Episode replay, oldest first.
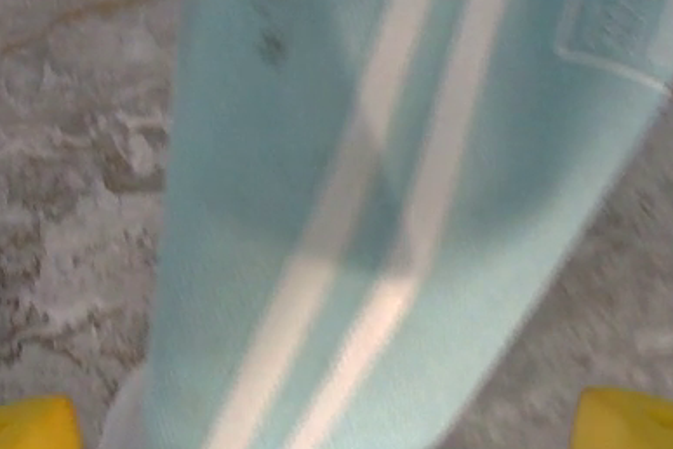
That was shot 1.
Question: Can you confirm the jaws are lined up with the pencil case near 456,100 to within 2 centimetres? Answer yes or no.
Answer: No

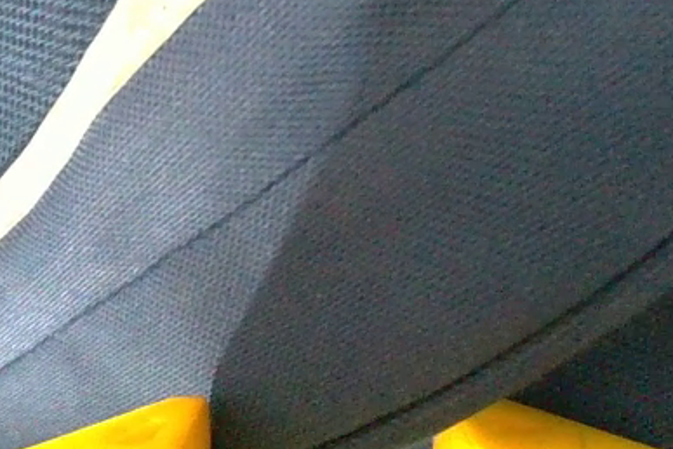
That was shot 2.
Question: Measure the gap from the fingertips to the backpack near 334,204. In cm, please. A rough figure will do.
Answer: About 3 centimetres

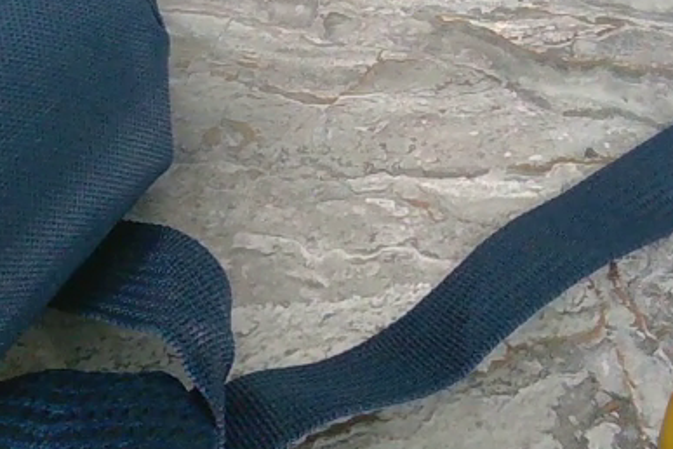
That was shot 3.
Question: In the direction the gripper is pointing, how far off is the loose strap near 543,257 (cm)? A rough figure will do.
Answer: About 7 centimetres

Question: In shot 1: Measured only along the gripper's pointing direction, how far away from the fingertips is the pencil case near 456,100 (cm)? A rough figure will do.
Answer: About 4 centimetres

